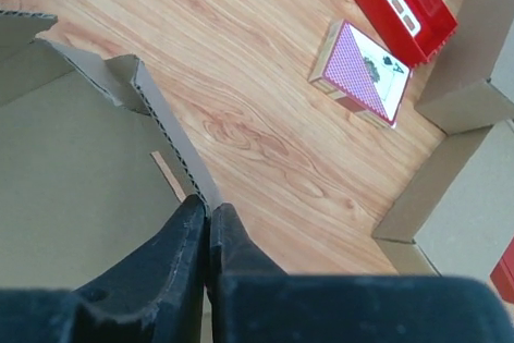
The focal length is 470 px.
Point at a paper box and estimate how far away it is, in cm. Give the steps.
Location: (444, 232)
Opposite edges: (419, 170), (511, 238)
Apparent size = sqrt((511 - 419)**2 + (238 - 170)**2) = 114 px
Real size ~ 10.5 cm
Depth = focal length * real size / apparent size = 470 * 10.5 / 114 = 43.3 cm
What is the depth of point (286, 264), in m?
0.403
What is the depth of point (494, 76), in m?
0.400
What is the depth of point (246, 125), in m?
0.399
